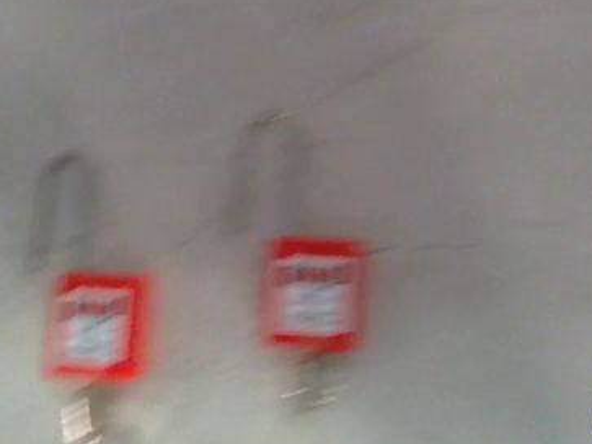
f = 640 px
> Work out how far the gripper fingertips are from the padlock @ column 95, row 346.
The gap is 0.207 m.
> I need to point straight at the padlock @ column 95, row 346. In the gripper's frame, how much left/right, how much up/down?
You'd move 0.077 m to the left and 0.127 m down.
